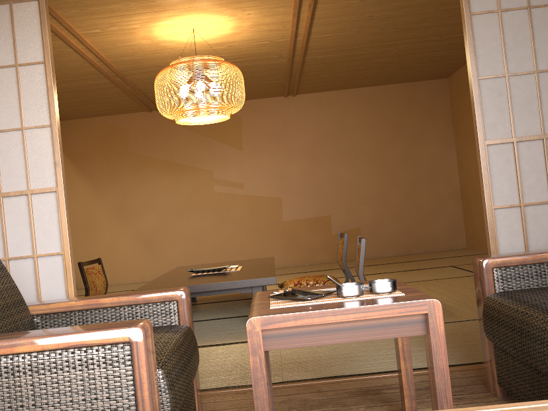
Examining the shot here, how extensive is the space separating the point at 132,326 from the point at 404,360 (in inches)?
40.8

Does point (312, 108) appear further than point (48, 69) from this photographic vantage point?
Yes

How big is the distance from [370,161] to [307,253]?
1632mm

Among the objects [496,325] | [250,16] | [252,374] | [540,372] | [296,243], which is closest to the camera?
[252,374]

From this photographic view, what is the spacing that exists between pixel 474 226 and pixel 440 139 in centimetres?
137

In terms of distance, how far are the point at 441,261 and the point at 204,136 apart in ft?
12.4

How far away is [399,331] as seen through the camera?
1640 mm

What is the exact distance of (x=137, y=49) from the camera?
18.5 ft

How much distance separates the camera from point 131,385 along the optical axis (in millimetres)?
1485

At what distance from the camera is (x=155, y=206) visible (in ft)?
28.2

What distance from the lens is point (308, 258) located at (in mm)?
8583

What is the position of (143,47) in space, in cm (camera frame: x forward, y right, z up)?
(559, -125, 151)

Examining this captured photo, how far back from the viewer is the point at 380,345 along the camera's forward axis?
10.7ft

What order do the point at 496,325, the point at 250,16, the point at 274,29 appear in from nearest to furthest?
the point at 496,325 < the point at 250,16 < the point at 274,29

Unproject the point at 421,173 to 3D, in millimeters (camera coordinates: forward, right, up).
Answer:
(8616, 2143, 472)

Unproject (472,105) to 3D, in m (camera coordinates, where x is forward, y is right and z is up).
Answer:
(2.69, 0.90, 0.45)

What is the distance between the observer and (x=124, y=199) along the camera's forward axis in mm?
8589

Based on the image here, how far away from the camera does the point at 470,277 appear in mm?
5562

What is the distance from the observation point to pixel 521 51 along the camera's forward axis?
3558mm

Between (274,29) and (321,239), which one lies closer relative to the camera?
(274,29)

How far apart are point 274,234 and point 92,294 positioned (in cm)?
370

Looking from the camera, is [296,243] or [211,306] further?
[296,243]

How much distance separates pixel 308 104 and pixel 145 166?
2.56 meters
